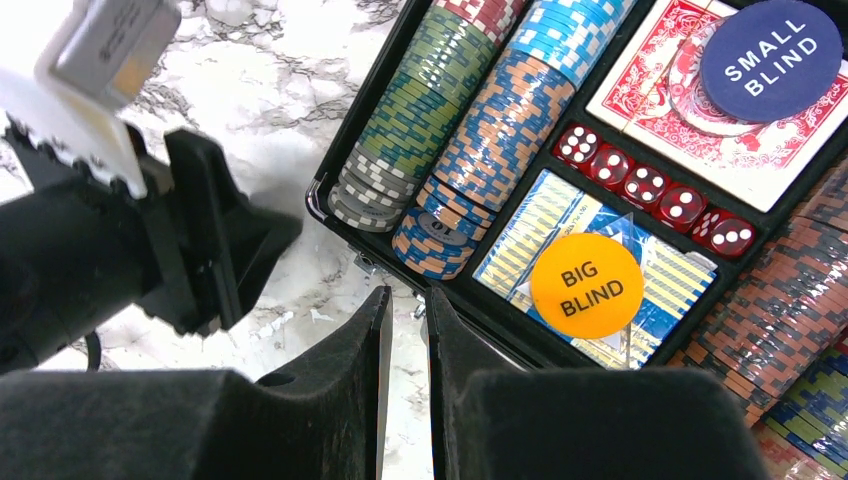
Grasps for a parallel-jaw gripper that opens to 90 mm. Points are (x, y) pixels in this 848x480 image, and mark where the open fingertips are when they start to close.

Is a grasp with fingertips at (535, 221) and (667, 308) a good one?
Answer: Yes

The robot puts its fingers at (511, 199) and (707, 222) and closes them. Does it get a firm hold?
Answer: No

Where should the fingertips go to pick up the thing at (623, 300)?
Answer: [[510, 270], [666, 290]]

